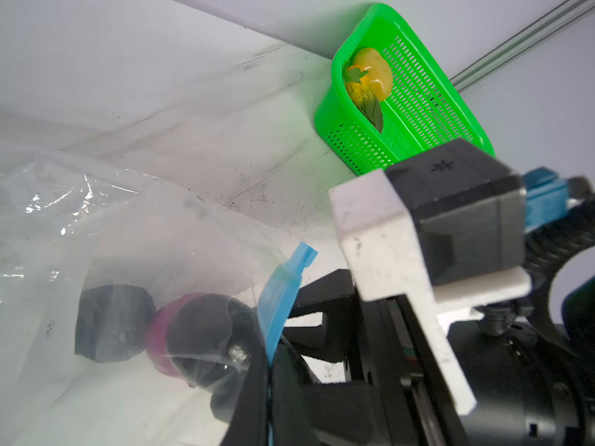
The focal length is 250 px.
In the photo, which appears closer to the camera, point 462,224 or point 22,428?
point 462,224

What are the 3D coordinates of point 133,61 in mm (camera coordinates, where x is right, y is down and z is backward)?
(-195, -179, -277)

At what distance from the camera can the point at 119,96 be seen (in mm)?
261

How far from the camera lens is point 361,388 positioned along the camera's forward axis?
10.5cm

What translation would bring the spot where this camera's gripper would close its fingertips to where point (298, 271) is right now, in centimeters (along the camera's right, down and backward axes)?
(1.0, -3.1, -1.2)

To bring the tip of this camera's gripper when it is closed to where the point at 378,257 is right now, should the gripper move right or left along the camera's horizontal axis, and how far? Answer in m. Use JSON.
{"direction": "right", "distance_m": 0.033}

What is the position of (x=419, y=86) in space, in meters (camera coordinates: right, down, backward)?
(0.235, -0.251, -0.517)

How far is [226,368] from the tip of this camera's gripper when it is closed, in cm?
3.9

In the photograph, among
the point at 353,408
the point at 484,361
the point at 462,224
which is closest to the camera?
the point at 462,224

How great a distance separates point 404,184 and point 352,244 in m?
0.023

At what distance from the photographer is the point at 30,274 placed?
19.2 cm

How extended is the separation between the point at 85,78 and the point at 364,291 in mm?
340

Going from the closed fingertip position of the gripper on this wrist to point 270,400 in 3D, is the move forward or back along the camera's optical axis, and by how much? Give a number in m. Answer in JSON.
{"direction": "back", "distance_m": 0.018}

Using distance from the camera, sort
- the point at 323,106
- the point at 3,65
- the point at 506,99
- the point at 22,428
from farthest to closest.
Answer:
the point at 506,99 → the point at 323,106 → the point at 3,65 → the point at 22,428

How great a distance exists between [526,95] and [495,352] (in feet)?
2.176

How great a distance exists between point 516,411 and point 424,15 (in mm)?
568

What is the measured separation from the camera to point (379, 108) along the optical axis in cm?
44.4

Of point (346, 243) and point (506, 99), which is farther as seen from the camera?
point (506, 99)

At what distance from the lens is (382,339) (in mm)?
121

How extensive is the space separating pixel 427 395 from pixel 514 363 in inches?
1.88

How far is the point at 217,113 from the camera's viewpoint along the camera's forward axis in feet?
1.067

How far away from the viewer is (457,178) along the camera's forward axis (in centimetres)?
6.9

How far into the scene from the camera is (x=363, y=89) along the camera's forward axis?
1.424 feet

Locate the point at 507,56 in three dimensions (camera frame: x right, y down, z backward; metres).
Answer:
(0.444, -0.333, -0.582)

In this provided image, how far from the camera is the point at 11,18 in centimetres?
21.9

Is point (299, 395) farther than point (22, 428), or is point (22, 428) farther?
point (22, 428)

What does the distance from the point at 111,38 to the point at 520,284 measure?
0.400 metres
